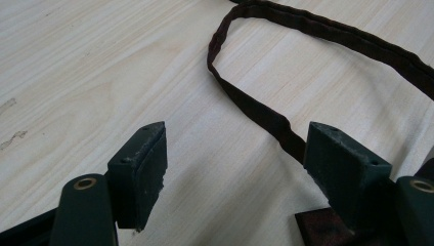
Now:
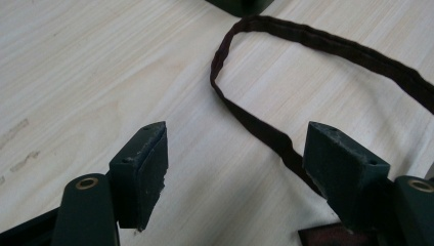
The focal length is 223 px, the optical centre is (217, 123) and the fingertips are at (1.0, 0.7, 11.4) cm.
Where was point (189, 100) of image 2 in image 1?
[185, 83]
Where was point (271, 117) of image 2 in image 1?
[269, 101]
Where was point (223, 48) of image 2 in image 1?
[221, 31]
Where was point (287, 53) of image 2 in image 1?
[285, 40]
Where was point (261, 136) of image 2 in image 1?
[258, 120]
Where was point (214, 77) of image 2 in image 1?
[211, 60]
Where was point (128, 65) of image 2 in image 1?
[123, 46]
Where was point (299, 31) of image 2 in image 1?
[298, 17]
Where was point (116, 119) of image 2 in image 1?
[108, 100]
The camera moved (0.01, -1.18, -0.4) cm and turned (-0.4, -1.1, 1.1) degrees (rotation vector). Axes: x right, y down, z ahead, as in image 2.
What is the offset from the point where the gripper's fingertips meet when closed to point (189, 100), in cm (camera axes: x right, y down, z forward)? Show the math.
Match in image 1: (185, 83)
Lens distortion: small
Corrected for the turn = (185, 83) rotated by (0.4, 1.1, -1.1) degrees = (189, 82)
Disparity in y = 82 - 100 = -18 px
Pixels from centre = 82 - 123 = -41 px
Depth = (focal length * move down - pixels from centre * move ahead) / disparity = (223 * (-1.18) - (-41) * (-0.4)) / (-18) = (-263.14 - 16.4) / (-18) = -279.54 / (-18) = 15.5 cm
Right of the camera = (x - centre x) * depth / focal length = (189 - 217) * 15.5 / 223 = -1.9 cm
Down from the camera = (y - centre y) * depth / focal length = (100 - 123) * 15.5 / 223 = -1.6 cm
Offset = (right, down, depth) - fingertips = (-1.9, -1.6, 15.5) - (1.0, 0.7, 11.4) = (-2.9, -2.3, 4.1) cm
If I closed now, would that point be between the fingertips? no
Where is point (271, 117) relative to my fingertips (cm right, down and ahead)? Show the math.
Match in image 1: (269, 101)
Lens distortion: small
Corrected for the turn = (269, 101) rotated by (0.4, 1.1, -1.1) degrees = (273, 98)
Disparity in y = 98 - 117 = -19 px
Pixels from centre = 98 - 123 = -25 px
Depth = (focal length * move down - pixels from centre * move ahead) / disparity = (223 * (-1.18) - (-25) * (-0.4)) / (-19) = (-263.14 - 10) / (-19) = -273.14 / (-19) = 14.4 cm
Right of the camera = (x - centre x) * depth / focal length = (271 - 217) * 14.4 / 223 = 3.5 cm
Down from the camera = (y - centre y) * depth / focal length = (117 - 123) * 14.4 / 223 = -0.4 cm
Offset = (right, down, depth) - fingertips = (3.5, -0.4, 14.4) - (1.0, 0.7, 11.4) = (2.5, -1.1, 3.0) cm
If I closed now, would that point be between the fingertips? no
